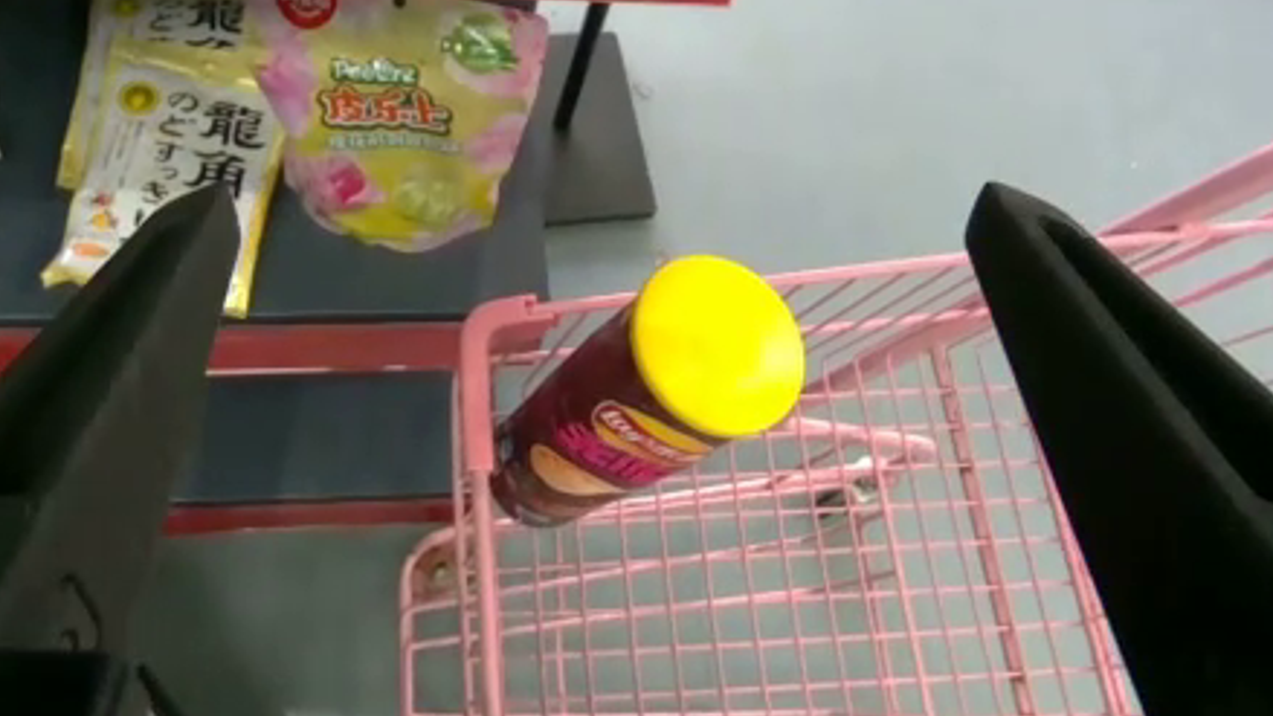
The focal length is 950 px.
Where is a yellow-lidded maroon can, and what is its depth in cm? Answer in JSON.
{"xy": [679, 381], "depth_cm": 31.9}
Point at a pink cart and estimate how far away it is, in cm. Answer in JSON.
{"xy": [833, 595], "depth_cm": 110.3}
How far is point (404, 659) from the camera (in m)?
0.929
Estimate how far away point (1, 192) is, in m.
0.636
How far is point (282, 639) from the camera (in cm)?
102.4
